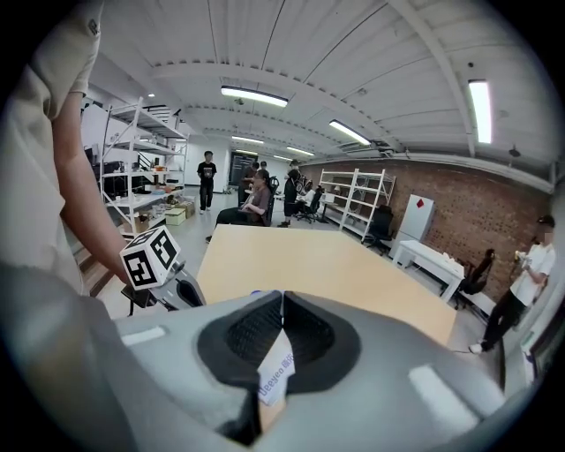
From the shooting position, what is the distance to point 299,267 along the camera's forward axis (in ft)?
1.86

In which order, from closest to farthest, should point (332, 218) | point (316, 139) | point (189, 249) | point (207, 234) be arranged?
point (189, 249) < point (207, 234) < point (316, 139) < point (332, 218)

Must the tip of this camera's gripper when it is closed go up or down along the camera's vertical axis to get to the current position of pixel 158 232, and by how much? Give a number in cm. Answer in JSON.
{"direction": "up", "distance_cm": 4.1}

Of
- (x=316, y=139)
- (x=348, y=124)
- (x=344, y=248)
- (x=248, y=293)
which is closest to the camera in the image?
(x=248, y=293)

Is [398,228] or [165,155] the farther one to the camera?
[398,228]

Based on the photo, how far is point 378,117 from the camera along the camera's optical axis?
6.803 feet

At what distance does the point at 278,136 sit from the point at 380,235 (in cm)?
478.6

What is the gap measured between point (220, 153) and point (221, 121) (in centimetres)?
157.7

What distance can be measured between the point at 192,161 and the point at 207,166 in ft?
10.08

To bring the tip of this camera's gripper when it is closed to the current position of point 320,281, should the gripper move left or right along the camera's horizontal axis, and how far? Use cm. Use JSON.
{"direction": "right", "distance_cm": 15.9}

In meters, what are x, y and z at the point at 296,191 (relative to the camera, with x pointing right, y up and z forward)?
(0.338, 0.836, 3.187)

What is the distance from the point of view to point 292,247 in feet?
2.40

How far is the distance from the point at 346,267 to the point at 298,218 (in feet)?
13.70

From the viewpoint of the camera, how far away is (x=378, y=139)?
2966 millimetres

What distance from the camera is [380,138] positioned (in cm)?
263.3

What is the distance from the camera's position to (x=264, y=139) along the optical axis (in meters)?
4.78

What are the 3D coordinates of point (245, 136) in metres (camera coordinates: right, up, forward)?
(-1.458, 3.567, 4.678)

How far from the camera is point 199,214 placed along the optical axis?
3.24 metres

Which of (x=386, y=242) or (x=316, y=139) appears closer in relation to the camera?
(x=386, y=242)

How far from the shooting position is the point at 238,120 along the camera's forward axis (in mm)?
3580

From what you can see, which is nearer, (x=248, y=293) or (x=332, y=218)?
(x=248, y=293)

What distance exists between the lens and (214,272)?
43.6 cm

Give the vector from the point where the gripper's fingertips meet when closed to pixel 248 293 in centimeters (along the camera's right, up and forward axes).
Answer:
(-9.8, -15.8, 27.5)

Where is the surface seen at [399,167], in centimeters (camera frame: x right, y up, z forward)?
(348.5, 173.0, 303.2)

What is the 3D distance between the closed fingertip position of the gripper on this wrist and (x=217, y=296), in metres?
0.34

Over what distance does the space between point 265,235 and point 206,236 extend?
1.98m

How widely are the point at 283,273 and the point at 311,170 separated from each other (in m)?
6.05
